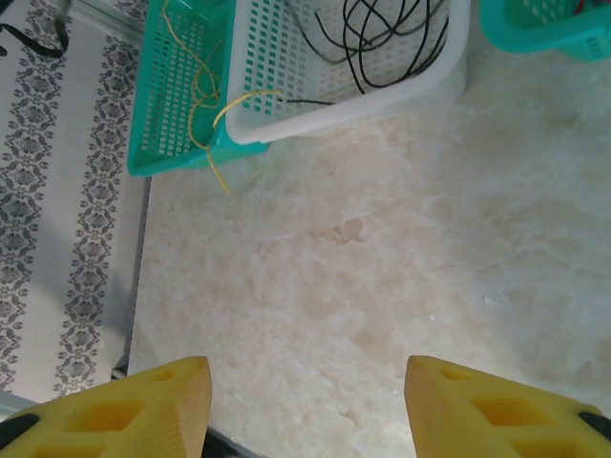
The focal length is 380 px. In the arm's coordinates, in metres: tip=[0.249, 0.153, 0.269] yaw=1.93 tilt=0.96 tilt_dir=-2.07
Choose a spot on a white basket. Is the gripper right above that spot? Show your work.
White basket: pixel (272, 57)
Where the gripper would land: (544, 334)
Offset right in the image ≈ -0.226 m
Offset up in the image ≈ 0.317 m
Image right, in the arm's axes = (cos(yaw), sin(yaw)) = (cos(1.93), sin(1.93)) = (-0.352, 0.936)
Image up, in the arm's axes = (-sin(yaw), cos(yaw)) = (-0.936, -0.352)
Move = offset right × image right + offset up × image up = -0.226 × (-0.352, 0.936) + 0.317 × (-0.936, -0.352) = (-0.217, -0.323) m
New position = tip + move = (0.249, 0.153) + (-0.217, -0.323) = (0.032, -0.170) m
Length of the move = √((-0.217)² + (-0.323)²) = 0.389 m
Lined up (within 0.02 m)? 0.389 ≥ 0.02, so no
